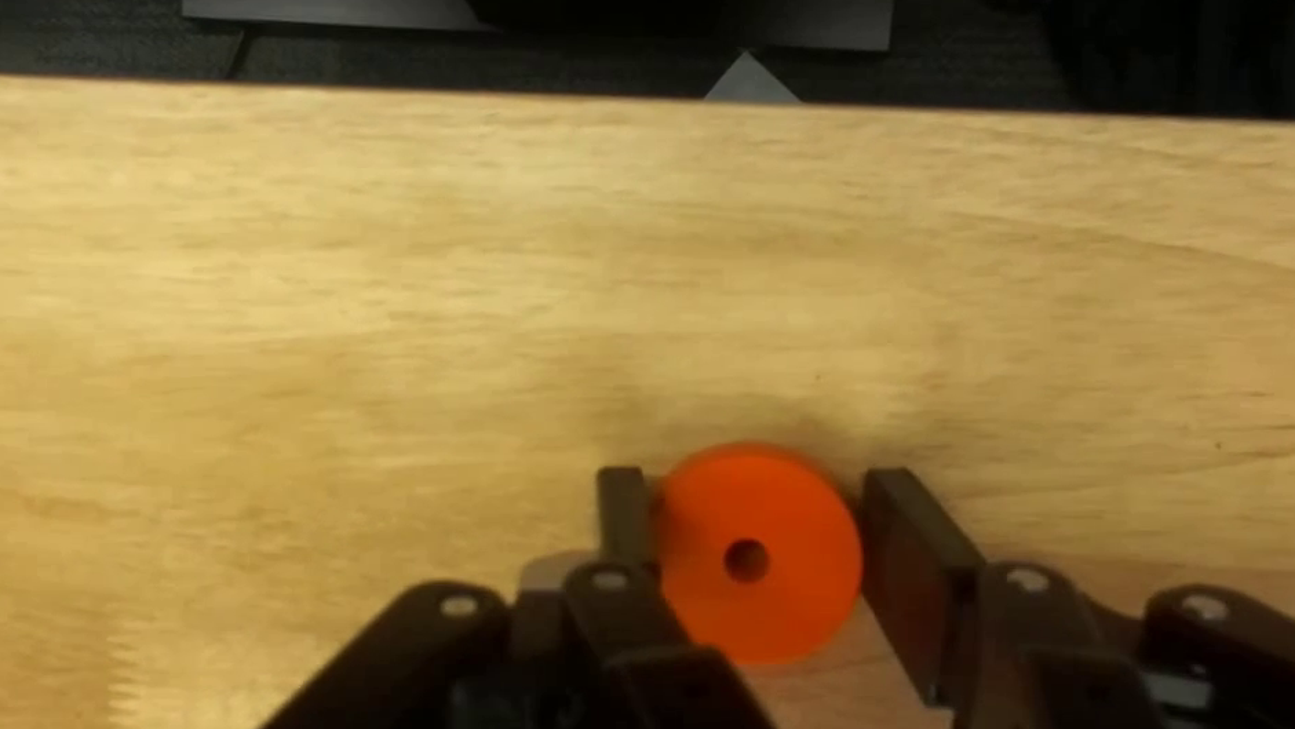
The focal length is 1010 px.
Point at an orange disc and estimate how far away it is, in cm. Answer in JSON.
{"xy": [788, 547], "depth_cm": 16.3}
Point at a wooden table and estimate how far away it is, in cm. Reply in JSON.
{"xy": [97, 259], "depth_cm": 17.8}
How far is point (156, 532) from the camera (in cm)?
18.5
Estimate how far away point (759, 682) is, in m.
0.18
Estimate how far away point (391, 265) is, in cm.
17.4
